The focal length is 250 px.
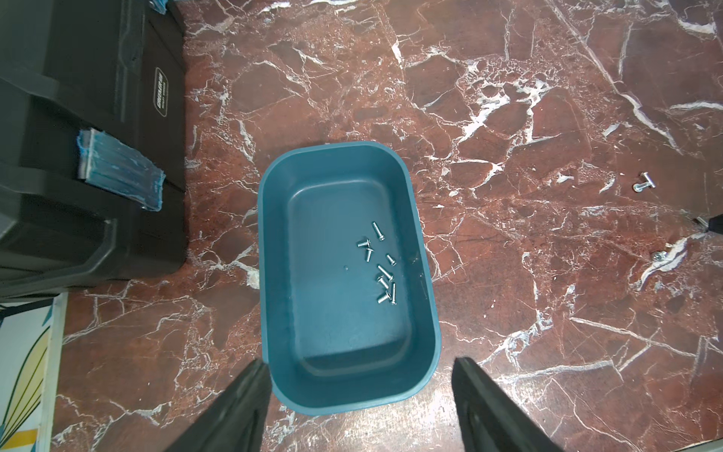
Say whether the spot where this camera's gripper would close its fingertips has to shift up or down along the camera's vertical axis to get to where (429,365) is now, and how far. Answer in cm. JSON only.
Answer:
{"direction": "down", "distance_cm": 6.8}

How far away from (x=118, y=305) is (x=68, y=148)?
0.630 ft

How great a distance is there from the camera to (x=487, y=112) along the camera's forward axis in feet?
1.232

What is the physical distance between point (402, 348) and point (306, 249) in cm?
15.7

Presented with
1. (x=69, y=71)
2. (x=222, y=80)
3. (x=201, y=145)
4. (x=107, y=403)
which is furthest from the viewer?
(x=222, y=80)

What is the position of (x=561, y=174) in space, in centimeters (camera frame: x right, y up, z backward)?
(28.0, 6.7, -35.1)

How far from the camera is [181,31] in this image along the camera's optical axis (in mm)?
395

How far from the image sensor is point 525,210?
33.8 centimetres

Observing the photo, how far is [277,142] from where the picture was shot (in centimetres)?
35.8

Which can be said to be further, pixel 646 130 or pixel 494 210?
pixel 646 130

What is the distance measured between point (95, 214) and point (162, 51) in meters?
0.250

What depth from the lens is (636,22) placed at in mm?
424

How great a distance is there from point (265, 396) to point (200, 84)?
441mm

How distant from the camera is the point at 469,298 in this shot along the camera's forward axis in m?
0.308

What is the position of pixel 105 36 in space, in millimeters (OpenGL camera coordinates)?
(-244, 169, -240)

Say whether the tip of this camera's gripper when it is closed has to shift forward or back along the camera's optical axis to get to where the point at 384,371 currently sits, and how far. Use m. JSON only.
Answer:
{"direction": "forward", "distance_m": 0.178}

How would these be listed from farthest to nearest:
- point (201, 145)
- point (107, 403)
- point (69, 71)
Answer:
point (201, 145)
point (107, 403)
point (69, 71)

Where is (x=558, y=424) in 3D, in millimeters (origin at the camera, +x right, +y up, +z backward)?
(217, -203, -275)

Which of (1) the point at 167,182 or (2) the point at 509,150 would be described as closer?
(1) the point at 167,182

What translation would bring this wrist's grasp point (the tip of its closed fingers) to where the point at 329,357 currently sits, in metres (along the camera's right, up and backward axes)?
(-0.035, -0.089, -0.191)

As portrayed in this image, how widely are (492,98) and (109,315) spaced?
1.888 feet

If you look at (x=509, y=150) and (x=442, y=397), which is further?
(x=509, y=150)

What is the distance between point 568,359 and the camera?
292 millimetres

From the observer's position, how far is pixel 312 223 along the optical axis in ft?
1.062

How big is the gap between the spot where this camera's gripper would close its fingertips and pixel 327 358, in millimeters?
214

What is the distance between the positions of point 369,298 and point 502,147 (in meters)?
0.272

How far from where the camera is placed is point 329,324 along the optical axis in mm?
295
